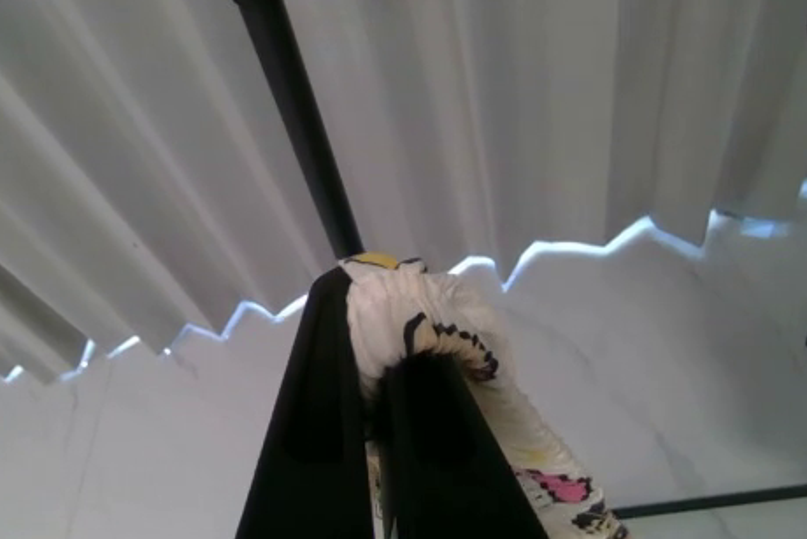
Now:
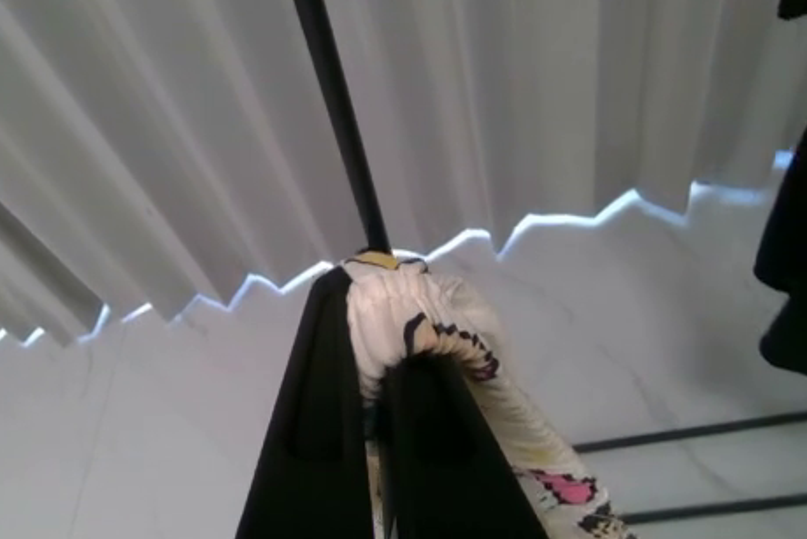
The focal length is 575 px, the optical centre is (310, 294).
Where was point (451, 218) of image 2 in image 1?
[454, 244]
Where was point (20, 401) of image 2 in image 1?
[0, 443]
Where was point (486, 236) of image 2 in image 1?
[491, 264]
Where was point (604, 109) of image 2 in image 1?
[622, 139]
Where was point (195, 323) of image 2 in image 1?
[184, 361]
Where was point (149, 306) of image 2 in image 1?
[137, 339]
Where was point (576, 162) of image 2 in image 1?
[590, 193]
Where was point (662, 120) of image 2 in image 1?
[684, 148]
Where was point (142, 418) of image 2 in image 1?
[129, 465]
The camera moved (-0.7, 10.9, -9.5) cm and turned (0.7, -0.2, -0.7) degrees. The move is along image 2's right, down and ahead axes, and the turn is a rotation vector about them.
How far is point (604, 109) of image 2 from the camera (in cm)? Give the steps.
In image 1: (622, 139)
Lens distortion: small
With the camera's turn undone = (622, 139) rotated by (-0.7, 0.2, 0.7) degrees = (625, 150)
Shift in y = 150 - 109 = 41 px
Pixels from centre = 150 - 294 = -144 px
Depth = (focal length · move down - pixels from centre · move ahead) / shift = (575 · 10.9 - (-144) · (-9.5)) / 41 = (6267.5 - 1368) / 41 = 4899.5 / 41 = 119.5 cm
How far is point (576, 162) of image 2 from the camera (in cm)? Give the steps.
In image 1: (590, 193)
Lens distortion: small
With the camera's turn undone = (590, 193) rotated by (-0.7, 0.2, 0.7) degrees = (593, 203)
Shift in y = 203 - 162 = 41 px
Pixels from centre = 203 - 294 = -91 px
Depth = (focal length · move down - pixels from centre · move ahead) / shift = (575 · 10.9 - (-91) · (-9.5)) / 41 = (6267.5 - 864.5) / 41 = 5403 / 41 = 131.8 cm
